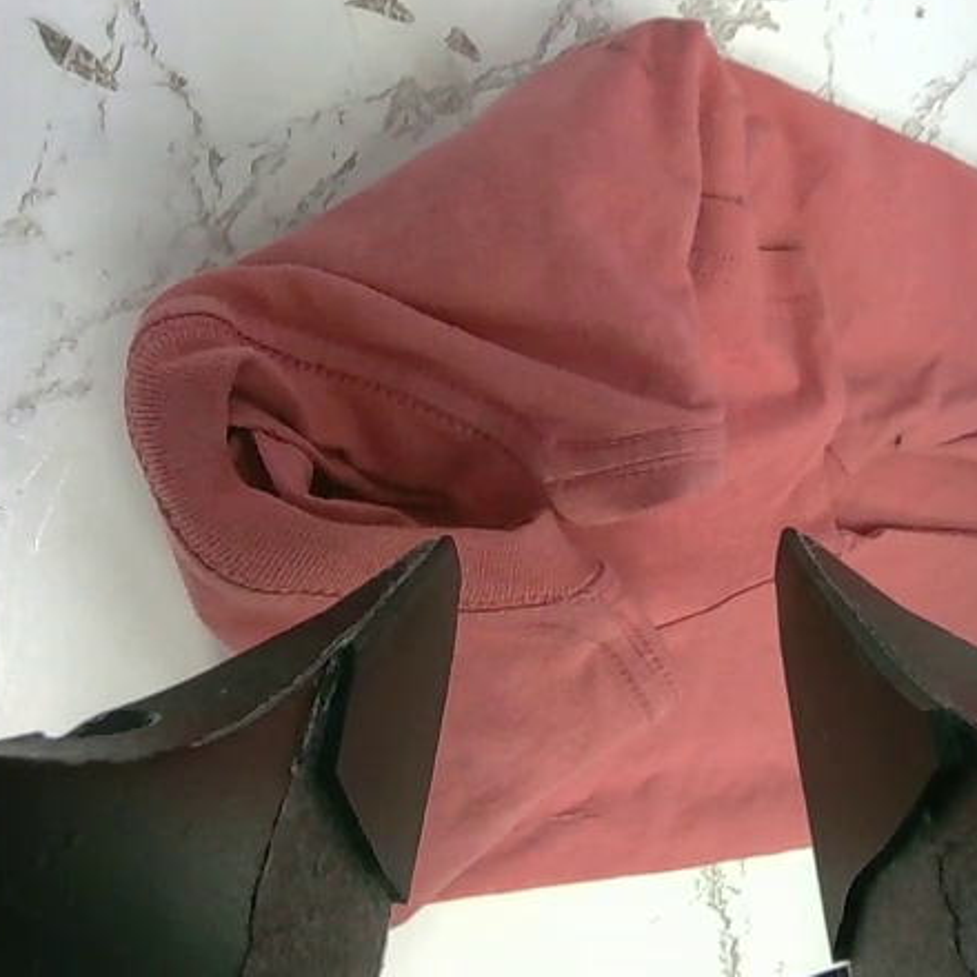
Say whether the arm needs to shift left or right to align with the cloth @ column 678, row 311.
right
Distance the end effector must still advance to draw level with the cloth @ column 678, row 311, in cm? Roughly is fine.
7 cm
